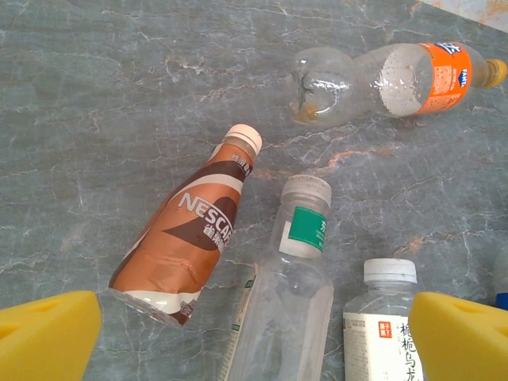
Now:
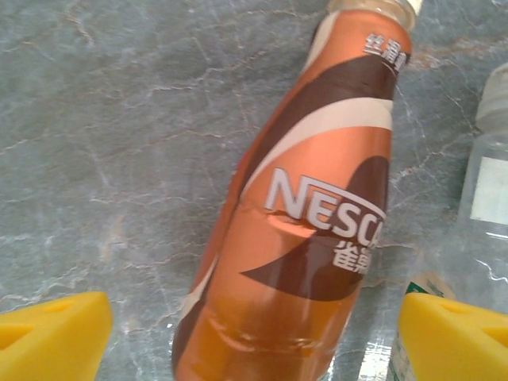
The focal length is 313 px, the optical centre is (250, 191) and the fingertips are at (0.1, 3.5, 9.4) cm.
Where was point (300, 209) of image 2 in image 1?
[193, 207]
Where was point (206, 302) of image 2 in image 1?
[140, 246]
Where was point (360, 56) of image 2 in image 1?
[229, 160]
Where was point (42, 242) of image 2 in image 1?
[21, 232]
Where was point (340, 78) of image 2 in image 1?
[220, 166]
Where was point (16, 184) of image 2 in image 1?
[18, 193]
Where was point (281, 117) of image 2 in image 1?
[192, 176]
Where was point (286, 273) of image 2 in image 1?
[181, 231]
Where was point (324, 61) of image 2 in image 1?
[214, 159]
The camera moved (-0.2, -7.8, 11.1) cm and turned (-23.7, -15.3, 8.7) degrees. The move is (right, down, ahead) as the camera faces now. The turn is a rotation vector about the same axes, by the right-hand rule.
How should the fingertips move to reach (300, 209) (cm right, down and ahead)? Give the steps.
Same point in image 1: (193, 207)
Lens distortion: small
Corrected for the turn = (193, 207) rotated by (23.7, 15.3, -8.7) degrees = (270, 75)
Parallax in y = 75 - 209 = -134 px
Pixels from centre = 75 - 191 = -116 px
Depth = (focal length * move down - pixels from centre * move ahead) / parallax = (313 * (-7.8) - (-116) * 11.1) / (-134) = (-2441.4 - (-1287.6)) / (-134) = -1153.8 / (-134) = 8.6 cm
Right of the camera = (x - centre x) * depth / focal length = (300 - 250) * 8.6 / 313 = 1.4 cm
Down from the camera = (y - centre y) * depth / focal length = (209 - 191) * 8.6 / 313 = 0.5 cm
Offset = (right, down, depth) - fingertips = (1.4, 0.5, 8.6) - (0.1, 3.5, 9.4) = (1.3, -3.0, -0.8) cm
Between the fingers? no
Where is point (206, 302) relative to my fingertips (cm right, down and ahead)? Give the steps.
Same point in image 1: (140, 246)
Lens distortion: small
Corrected for the turn = (140, 246) rotated by (23.7, 15.3, -8.7) degrees = (227, 124)
Parallax in y = 124 - 302 = -178 px
Pixels from centre = 124 - 191 = -67 px
Depth = (focal length * move down - pixels from centre * move ahead) / parallax = (313 * (-7.8) - (-67) * 11.1) / (-178) = (-2441.4 - (-743.7)) / (-178) = -1697.7 / (-178) = 9.5 cm
Right of the camera = (x - centre x) * depth / focal length = (206 - 250) * 9.5 / 313 = -1.3 cm
Down from the camera = (y - centre y) * depth / focal length = (302 - 191) * 9.5 / 313 = 3.4 cm
Offset = (right, down, depth) - fingertips = (-1.3, 3.4, 9.5) - (0.1, 3.5, 9.4) = (-1.4, -0.1, 0.1) cm
Between the fingers? yes
